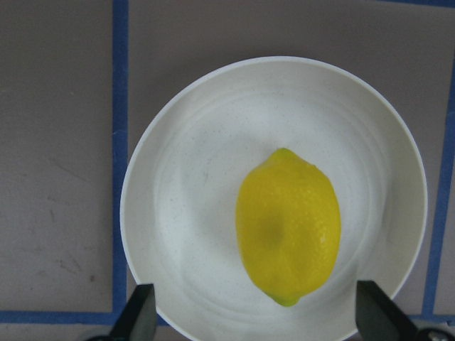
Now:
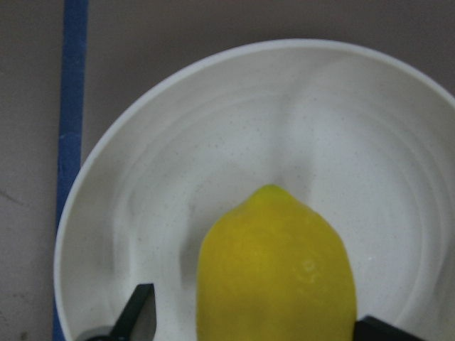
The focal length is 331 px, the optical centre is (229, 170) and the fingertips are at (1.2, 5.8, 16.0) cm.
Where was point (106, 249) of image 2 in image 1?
[149, 207]
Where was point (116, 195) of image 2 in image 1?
[155, 168]
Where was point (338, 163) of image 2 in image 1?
[303, 136]
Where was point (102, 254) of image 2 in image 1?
[147, 211]
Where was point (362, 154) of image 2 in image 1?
[319, 129]
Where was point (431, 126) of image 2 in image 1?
[361, 106]
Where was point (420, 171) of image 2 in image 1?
[360, 138]
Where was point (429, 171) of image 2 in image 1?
[366, 138]
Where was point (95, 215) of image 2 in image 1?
[142, 182]
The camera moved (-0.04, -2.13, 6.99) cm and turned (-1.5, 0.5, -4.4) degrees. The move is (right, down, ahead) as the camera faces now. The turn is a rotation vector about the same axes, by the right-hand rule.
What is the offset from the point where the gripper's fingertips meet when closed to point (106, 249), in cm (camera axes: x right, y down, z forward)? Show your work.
In image 1: (149, 207)
Lens distortion: small
Corrected for the turn = (149, 207) rotated by (1.5, -0.5, 4.4) degrees = (144, 192)
Shift in y = 192 − 249 = -57 px
Pixels from centre = 192 − 170 = 22 px
Depth = (focal length × move down − pixels from centre × move ahead) / shift = (331 × (-2.13) − 22 × 6.99) / (-57) = (-705.03 − 153.78) / (-57) = -858.81 / (-57) = 15.1 cm
Right of the camera = (x − centre x) × depth / focal length = (106 − 229) × 15.1 / 331 = -5.6 cm
Down from the camera = (y − centre y) × depth / focal length = (249 − 170) × 15.1 / 331 = 3.6 cm
From the fingertips = (right, down, depth) − fingertips = (-5.6, 3.6, 15.1) − (1.2, 5.8, 16.0) = (-6.8, -2.2, -0.9) cm
Is that point where the fingertips would close? no
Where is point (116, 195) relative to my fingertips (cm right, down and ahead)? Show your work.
In image 1: (155, 168)
Lens distortion: small
Corrected for the turn = (155, 168) rotated by (1.5, -0.5, 4.4) degrees = (153, 154)
Shift in y = 154 − 195 = -41 px
Pixels from centre = 154 − 170 = -16 px
Depth = (focal length × move down − pixels from centre × move ahead) / shift = (331 × (-2.13) − (-16) × 6.99) / (-41) = (-705.03 − (-111.84)) / (-41) = -593.19 / (-41) = 14.5 cm
Right of the camera = (x − centre x) × depth / focal length = (116 − 229) × 14.5 / 331 = -5.0 cm
Down from the camera = (y − centre y) × depth / focal length = (195 − 170) × 14.5 / 331 = 1.1 cm
From the fingertips = (right, down, depth) − fingertips = (-5.0, 1.1, 14.5) − (1.2, 5.8, 16.0) = (-6.2, -4.7, -1.5) cm
Is that point where the fingertips would close? no
